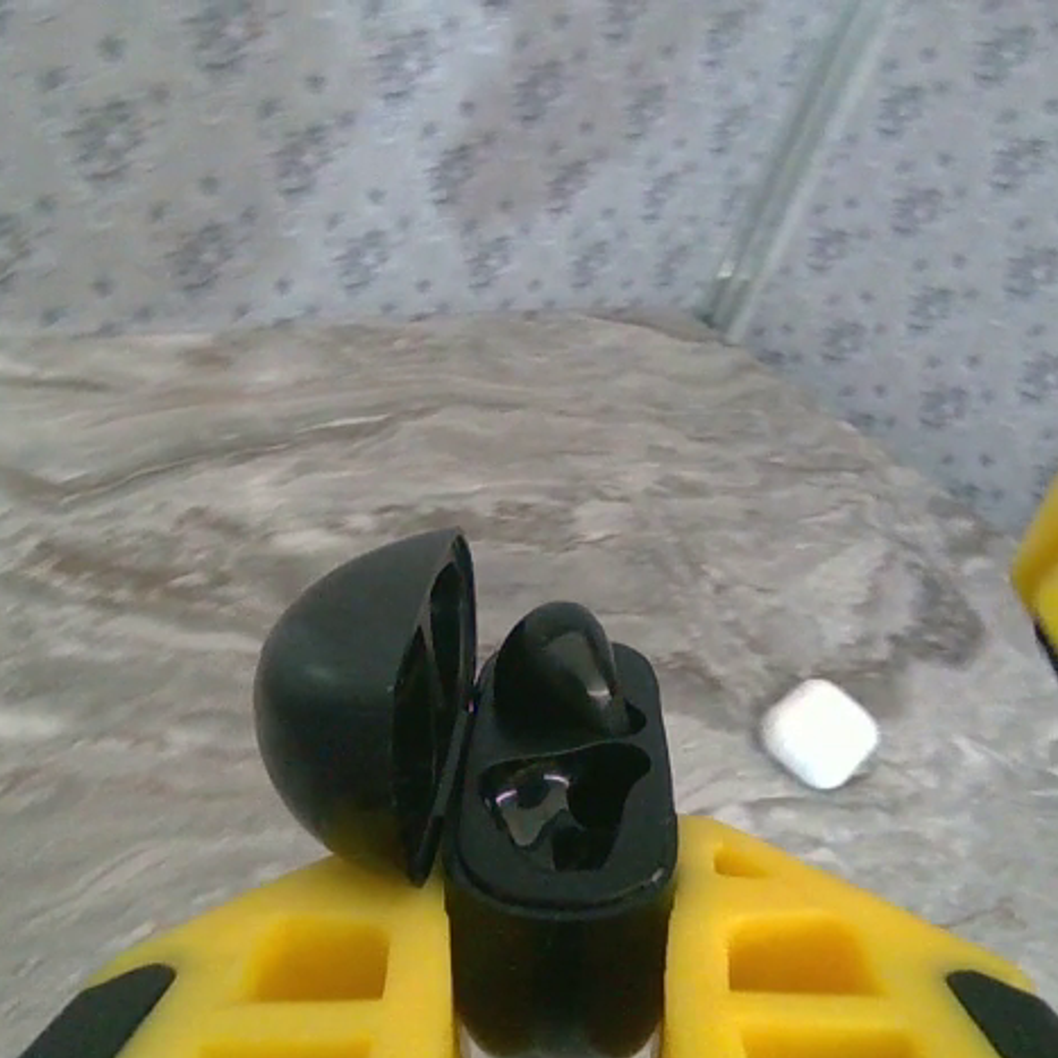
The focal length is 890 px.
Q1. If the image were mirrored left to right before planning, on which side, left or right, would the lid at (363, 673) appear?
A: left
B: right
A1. B

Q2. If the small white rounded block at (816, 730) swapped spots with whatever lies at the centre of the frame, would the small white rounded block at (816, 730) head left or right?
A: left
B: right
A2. A

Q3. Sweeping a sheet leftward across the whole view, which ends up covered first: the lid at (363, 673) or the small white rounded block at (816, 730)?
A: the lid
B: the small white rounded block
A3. B

